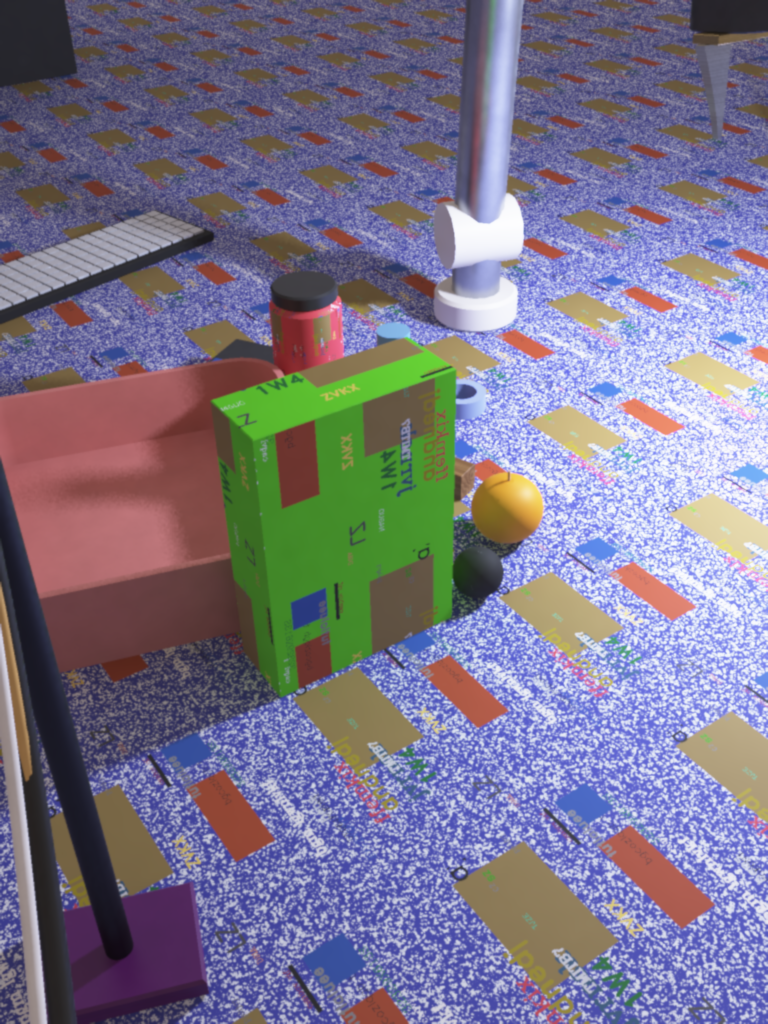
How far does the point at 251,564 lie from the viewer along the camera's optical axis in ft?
2.535

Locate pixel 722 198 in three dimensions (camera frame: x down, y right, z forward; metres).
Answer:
(-0.462, 0.499, 1.620)

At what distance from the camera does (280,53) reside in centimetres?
235.1

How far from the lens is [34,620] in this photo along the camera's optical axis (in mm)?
485

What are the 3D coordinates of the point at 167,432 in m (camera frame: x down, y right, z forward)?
(-0.081, -0.219, 1.114)

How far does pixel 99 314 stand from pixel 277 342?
38.3cm

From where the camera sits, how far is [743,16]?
2.199 ft

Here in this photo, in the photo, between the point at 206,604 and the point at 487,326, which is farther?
the point at 487,326

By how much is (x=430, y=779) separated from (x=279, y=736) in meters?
0.115

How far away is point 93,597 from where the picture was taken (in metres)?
0.819

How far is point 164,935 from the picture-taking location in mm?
649

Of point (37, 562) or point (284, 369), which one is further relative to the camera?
point (284, 369)

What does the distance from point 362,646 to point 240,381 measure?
372mm

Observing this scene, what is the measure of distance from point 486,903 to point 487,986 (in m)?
0.055

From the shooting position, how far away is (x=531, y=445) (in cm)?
109.4

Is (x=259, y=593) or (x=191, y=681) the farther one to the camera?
(x=191, y=681)

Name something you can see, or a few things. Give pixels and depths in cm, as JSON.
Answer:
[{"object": "box", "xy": [339, 508], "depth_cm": 75.9}, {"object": "ball", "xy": [477, 572], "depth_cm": 88.2}]

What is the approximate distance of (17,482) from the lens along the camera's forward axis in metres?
1.056
